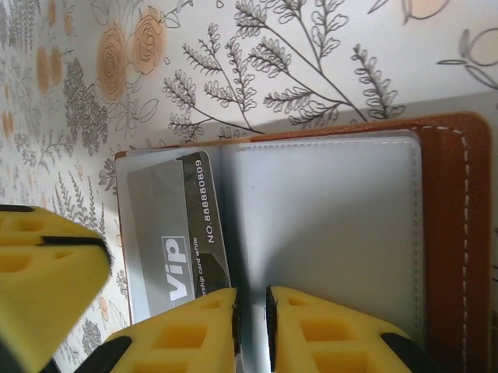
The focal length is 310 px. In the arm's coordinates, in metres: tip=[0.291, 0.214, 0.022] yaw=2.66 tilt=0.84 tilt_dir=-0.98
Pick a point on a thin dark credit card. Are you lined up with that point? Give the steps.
Thin dark credit card: at (210, 268)
Going straight down, the gripper lands at: (260, 299)
Offset right in the image: about -0.015 m
Offset up in the image: about 0.008 m
Image right, in the arm's axes = (cos(yaw), sin(yaw)) = (cos(2.66), sin(2.66)) = (-0.886, 0.463)
Image up, in the arm's axes = (-sin(yaw), cos(yaw)) = (-0.463, -0.886)
Move = offset right * image right + offset up * image up = -0.015 * (-0.886, 0.463) + 0.008 * (-0.463, -0.886) = (0.010, -0.014) m
Target = tip + move = (0.291, 0.214) + (0.010, -0.014) = (0.301, 0.200) m
Length of the move = sqrt(0.010^2 + (-0.014)^2) = 0.017 m
Lined up (within 0.02 m)? 0.017 < 0.02, so yes
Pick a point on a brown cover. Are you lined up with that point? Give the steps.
Brown cover: at (455, 140)
Going straight down, the gripper lands at: (260, 299)
Offset right in the image: about 0.050 m
Offset up in the image: about 0.047 m
Image right, in the arm's axes = (cos(yaw), sin(yaw)) = (cos(2.66), sin(2.66)) = (-0.886, 0.463)
Image up, in the arm's axes = (-sin(yaw), cos(yaw)) = (-0.463, -0.886)
Move = offset right * image right + offset up * image up = 0.050 * (-0.886, 0.463) + 0.047 * (-0.463, -0.886) = (-0.066, -0.018) m
Target = tip + move = (0.291, 0.214) + (-0.066, -0.018) = (0.225, 0.196) m
Length of the move = sqrt((-0.066)^2 + (-0.018)^2) = 0.068 m
Lined up (within 0.02 m)? 0.068 >= 0.02, so no
